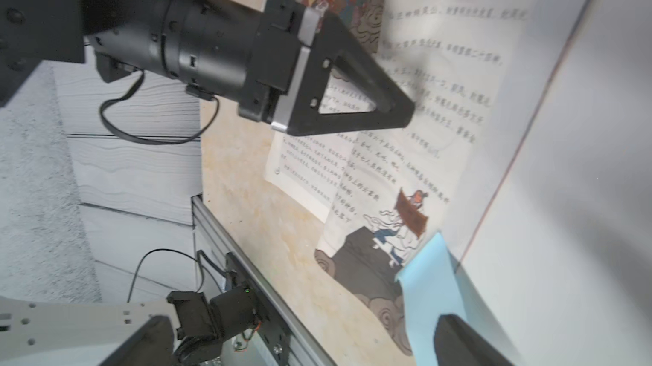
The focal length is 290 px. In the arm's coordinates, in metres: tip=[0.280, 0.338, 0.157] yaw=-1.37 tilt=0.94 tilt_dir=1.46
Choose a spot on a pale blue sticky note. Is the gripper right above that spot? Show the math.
Pale blue sticky note: at (433, 298)
Where the gripper would land: (481, 211)
Offset right in the picture ≈ -0.018 m
Offset up in the picture ≈ -0.063 m
Picture right, in the arm's axes = (cos(yaw), sin(yaw)) = (cos(-1.37), sin(-1.37)) = (0.199, -0.980)
Picture up, in the arm's axes = (-sin(yaw), cos(yaw)) = (0.980, 0.199)
Move = offset right · picture right + offset up · picture up = -0.018 · (0.199, -0.980) + (-0.063) · (0.980, 0.199) = (-0.065, 0.005) m
New position = tip + move = (0.280, 0.338) + (-0.065, 0.005) = (0.215, 0.343) m
Distance to move = √((-0.065)² + 0.005²) = 0.065 m
Lined up (within 0.02 m)? 0.065 ≥ 0.02, so no
